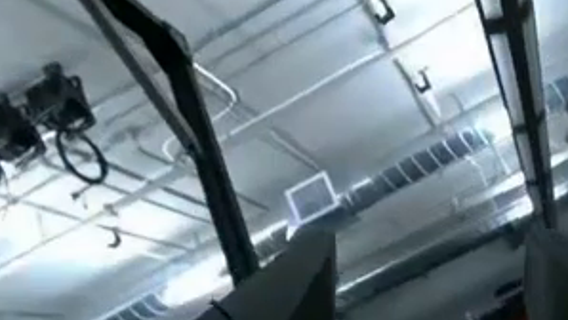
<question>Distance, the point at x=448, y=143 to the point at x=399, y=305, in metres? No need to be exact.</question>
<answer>1.9 m</answer>
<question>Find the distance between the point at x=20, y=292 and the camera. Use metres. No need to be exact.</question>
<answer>4.5 m</answer>
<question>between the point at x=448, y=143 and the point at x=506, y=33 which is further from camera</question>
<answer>the point at x=448, y=143</answer>
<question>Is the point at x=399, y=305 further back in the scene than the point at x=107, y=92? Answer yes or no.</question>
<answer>yes</answer>
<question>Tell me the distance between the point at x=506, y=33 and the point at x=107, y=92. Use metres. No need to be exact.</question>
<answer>1.9 m</answer>
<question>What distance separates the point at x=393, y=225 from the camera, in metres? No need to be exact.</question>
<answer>5.2 m</answer>
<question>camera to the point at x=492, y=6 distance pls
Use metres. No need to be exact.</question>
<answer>2.1 m</answer>
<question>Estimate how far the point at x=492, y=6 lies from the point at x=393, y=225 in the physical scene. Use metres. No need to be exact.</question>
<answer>3.3 m</answer>
